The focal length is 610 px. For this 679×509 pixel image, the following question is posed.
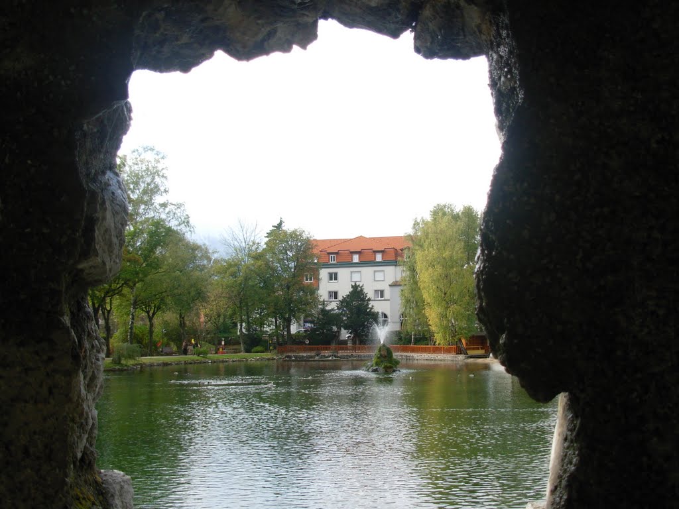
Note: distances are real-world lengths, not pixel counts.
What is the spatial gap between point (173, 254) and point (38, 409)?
123ft

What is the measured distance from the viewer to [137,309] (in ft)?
152

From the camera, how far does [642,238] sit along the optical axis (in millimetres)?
3662

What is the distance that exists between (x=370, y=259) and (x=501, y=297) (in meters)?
65.0

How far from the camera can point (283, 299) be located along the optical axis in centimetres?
5091

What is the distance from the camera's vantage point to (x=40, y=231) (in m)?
3.88

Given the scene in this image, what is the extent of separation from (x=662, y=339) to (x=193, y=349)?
148ft

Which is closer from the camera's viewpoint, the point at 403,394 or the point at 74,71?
the point at 74,71

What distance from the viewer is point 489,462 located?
396 inches

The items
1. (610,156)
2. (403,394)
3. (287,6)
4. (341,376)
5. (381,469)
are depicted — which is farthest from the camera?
(341,376)

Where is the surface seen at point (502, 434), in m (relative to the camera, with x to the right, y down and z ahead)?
(3.34, 3.69, 12.43)

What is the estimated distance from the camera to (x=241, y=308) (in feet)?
164

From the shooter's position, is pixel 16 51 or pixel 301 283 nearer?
pixel 16 51

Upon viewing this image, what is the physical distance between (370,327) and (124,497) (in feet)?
162

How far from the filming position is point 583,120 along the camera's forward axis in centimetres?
381

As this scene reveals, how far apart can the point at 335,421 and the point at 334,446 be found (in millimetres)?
2940

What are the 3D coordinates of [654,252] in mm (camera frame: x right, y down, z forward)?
(1890, -10, 3643)

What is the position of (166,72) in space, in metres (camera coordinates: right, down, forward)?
(-1.50, -1.58, 5.26)

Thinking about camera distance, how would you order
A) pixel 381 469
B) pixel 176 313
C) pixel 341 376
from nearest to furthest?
pixel 381 469
pixel 341 376
pixel 176 313

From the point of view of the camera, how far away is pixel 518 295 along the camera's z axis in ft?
12.6

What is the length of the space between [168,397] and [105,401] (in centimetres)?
190

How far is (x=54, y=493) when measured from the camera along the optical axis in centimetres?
369

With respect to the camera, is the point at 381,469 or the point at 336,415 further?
the point at 336,415
